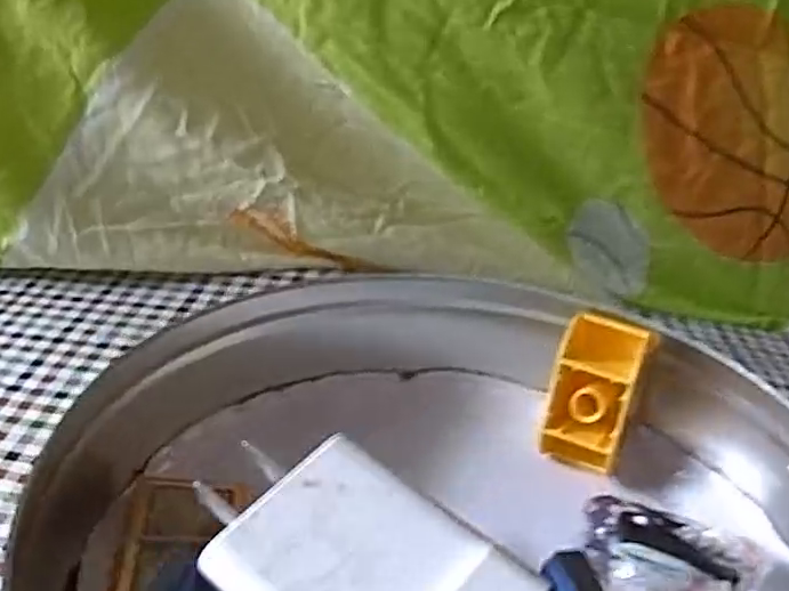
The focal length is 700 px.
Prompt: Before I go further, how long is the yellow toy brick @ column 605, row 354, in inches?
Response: 2.4 inches

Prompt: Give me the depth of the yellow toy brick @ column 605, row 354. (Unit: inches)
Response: 10.3 inches

